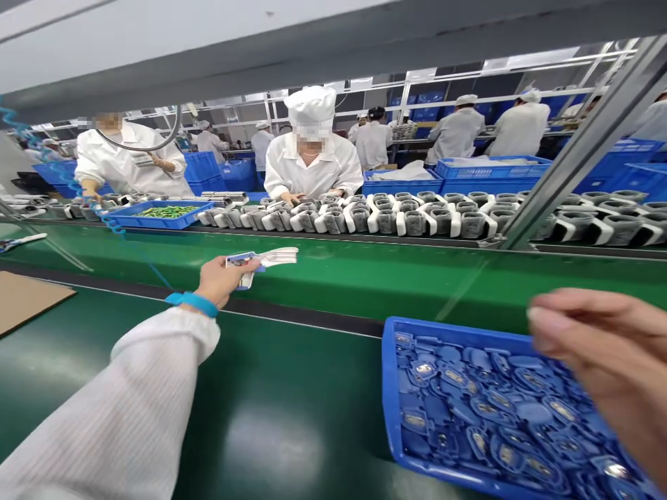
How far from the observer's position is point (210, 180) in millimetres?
2115

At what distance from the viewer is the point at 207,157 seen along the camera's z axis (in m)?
2.092

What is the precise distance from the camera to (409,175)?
1.814m

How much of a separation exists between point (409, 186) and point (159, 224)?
163.6 centimetres

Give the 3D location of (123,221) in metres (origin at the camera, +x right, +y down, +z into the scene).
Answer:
(-0.832, -0.148, 0.724)

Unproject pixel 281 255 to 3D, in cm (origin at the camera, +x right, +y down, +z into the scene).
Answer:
(-10.7, 1.6, 42.2)

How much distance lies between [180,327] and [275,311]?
299 mm

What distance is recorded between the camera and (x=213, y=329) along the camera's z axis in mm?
265

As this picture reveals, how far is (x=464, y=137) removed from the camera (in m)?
2.790

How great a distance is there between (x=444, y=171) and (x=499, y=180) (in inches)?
14.30

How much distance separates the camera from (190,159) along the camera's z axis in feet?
6.042

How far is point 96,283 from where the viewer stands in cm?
49.8

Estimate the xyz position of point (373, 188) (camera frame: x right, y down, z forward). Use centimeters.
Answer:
(29.3, -63.8, 176.6)

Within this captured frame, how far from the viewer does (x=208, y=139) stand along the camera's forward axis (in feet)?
9.927

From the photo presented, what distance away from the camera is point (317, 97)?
0.681 metres
